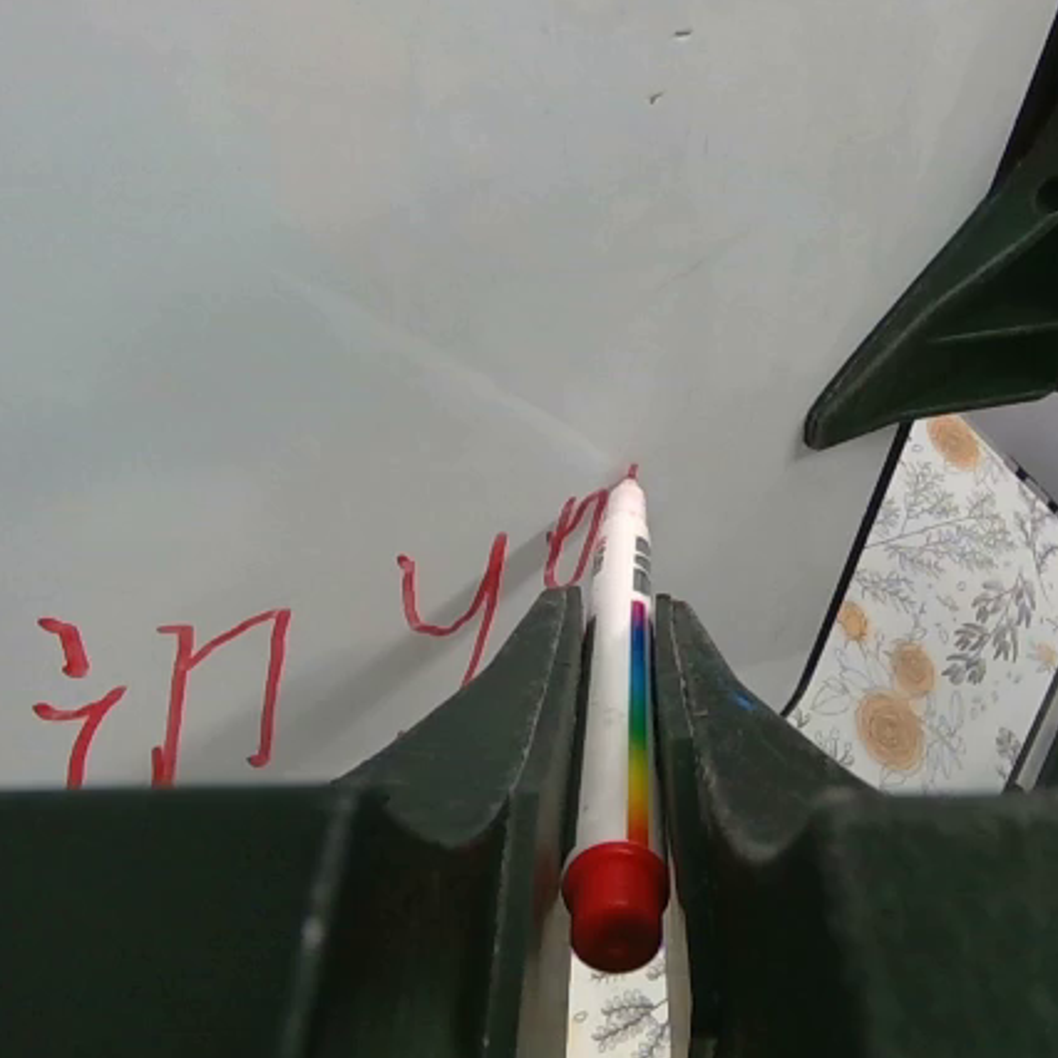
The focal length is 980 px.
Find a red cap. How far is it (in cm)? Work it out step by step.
Position in the image: (617, 882)
Edge pixels: (614, 843), (614, 972)
Size in pixels = 972 - 843 = 129 px
Physical size ≈ 1.1 cm
Depth = focal length · physical size / size in pixels = 980 · 1.1 / 129 = 8.4 cm
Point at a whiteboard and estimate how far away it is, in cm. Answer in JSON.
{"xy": [309, 237], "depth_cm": 13.4}
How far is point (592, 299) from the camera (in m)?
0.175
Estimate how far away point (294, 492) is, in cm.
16.0
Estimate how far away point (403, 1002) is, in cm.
4.6
